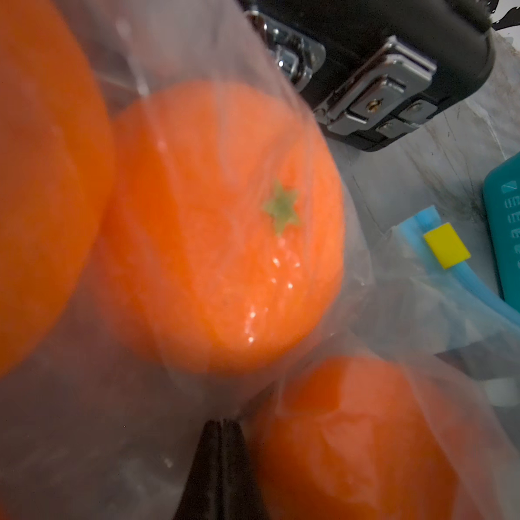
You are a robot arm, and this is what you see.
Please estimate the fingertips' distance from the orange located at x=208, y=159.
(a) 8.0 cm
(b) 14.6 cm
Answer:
a
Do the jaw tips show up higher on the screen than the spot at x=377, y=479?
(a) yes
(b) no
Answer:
a
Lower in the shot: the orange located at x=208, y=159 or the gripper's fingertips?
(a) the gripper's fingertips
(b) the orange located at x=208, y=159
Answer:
a
